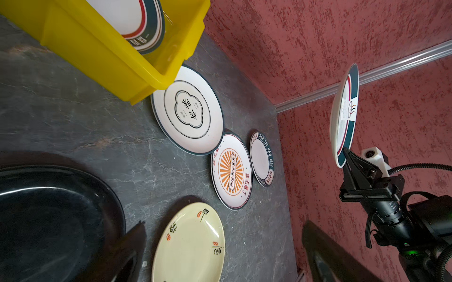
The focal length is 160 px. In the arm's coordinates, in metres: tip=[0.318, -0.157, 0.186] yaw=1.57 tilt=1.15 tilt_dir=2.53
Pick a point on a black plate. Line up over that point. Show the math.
Black plate: at (63, 221)
Spot straight below the gripper: (113, 221)
Gap right in the image ≈ -0.042 m
Gap up in the image ≈ 0.001 m
Image right, in the arm's axes = (cos(yaw), sin(yaw)) = (cos(1.57), sin(1.57)) = (0.001, 1.000)
Image up, in the arm's axes = (-sin(yaw), cos(yaw)) = (-1.000, 0.001)
Move = gap right · image right + gap up · image up = -0.042 · (0.001, 1.000) + 0.001 · (-1.000, 0.001) = (-0.001, -0.042) m
Goal = tip + move = (0.318, -0.157) + (-0.001, -0.042) = (0.317, -0.199) m
Distance to move = √((-0.001)² + (-0.042)²) = 0.042 m
Lined up to begin with (within 0.02 m)? 0.042 ≥ 0.02, so no
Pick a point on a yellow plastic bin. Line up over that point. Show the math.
Yellow plastic bin: at (66, 25)
Spot straight below the gripper: (113, 221)
Gap right in the image ≈ -0.093 m
Gap up in the image ≈ 0.160 m
Image right, in the arm's axes = (cos(yaw), sin(yaw)) = (cos(1.57), sin(1.57)) = (0.001, 1.000)
Image up, in the arm's axes = (-sin(yaw), cos(yaw)) = (-1.000, 0.001)
Move = gap right · image right + gap up · image up = -0.093 · (0.001, 1.000) + 0.160 · (-1.000, 0.001) = (-0.160, -0.093) m
Goal = tip + move = (0.318, -0.157) + (-0.160, -0.093) = (0.158, -0.250) m
Distance to move = √((-0.160)² + (-0.093)²) = 0.185 m
Lined up to begin with (within 0.02 m)? 0.185 ≥ 0.02, so no
